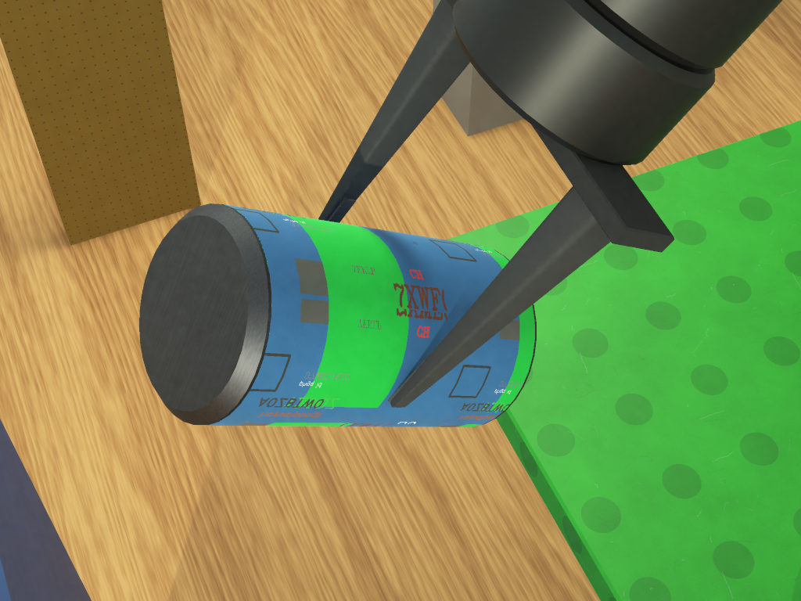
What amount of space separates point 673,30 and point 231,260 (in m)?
0.14

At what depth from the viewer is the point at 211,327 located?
0.34 meters

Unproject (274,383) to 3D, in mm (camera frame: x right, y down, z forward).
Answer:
(-36, 23, 334)

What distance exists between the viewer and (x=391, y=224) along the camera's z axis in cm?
179.6

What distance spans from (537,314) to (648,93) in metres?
0.54

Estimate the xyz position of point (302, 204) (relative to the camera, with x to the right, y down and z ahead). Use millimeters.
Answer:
(-152, -148, 1820)

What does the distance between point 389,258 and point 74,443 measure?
1284mm

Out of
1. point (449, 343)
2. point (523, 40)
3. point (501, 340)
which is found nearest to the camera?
point (523, 40)

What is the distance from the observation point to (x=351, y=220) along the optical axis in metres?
1.80

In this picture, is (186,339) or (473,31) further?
(186,339)

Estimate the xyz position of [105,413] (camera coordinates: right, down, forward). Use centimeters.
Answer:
(-39.9, 15.3, 158.7)

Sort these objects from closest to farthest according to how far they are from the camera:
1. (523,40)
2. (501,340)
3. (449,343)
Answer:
1. (523,40)
2. (449,343)
3. (501,340)

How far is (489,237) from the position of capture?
2.884 feet

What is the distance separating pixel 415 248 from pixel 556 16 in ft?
0.36

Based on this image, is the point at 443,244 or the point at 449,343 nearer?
the point at 449,343

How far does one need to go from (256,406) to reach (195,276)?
43 millimetres

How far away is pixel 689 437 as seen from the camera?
30.48 inches

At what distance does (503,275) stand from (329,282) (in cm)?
5.1

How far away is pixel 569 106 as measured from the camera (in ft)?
0.98

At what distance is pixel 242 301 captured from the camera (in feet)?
1.07

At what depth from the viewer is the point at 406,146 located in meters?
1.90

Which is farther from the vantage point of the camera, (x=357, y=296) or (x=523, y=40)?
(x=357, y=296)

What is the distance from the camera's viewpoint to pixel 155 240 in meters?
1.77
